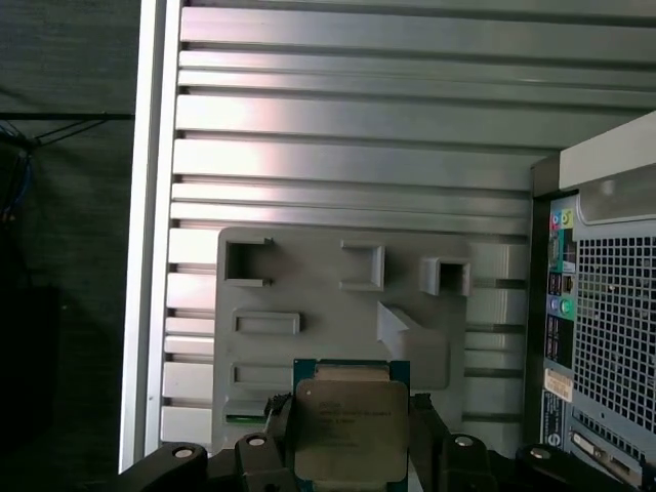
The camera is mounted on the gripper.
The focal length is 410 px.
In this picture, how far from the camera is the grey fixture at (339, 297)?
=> Its depth is about 35.4 centimeters.
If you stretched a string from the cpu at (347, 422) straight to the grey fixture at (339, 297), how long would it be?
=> I'd say 20.3 centimeters.
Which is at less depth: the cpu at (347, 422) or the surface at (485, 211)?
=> The cpu at (347, 422), by the look of it.
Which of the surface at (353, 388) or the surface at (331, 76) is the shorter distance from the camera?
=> The closer one is the surface at (353, 388).
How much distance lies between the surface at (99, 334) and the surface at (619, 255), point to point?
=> My estimate is 129.1 centimeters.
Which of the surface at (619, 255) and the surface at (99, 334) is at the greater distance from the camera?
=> I'd go with the surface at (99, 334).
